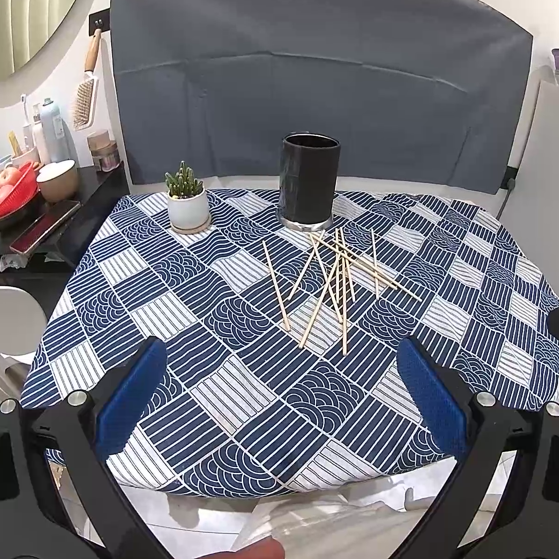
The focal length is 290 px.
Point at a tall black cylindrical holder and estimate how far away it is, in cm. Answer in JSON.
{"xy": [310, 156], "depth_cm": 45.8}
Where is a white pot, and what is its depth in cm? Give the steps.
Location: (189, 212)
Opposite edges: (169, 214), (209, 207)
Size in the image = √((209 − 169)² + (214 − 207)²) = 41 px
Physical size ≈ 7.5 cm
Distance from the camera = focal length × physical size ÷ size in the image = 290 × 7.5 ÷ 41 = 53.0 cm
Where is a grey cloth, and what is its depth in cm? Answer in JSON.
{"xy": [235, 53], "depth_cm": 50.7}
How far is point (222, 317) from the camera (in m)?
0.37
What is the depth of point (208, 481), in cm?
21.1
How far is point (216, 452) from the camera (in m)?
0.24
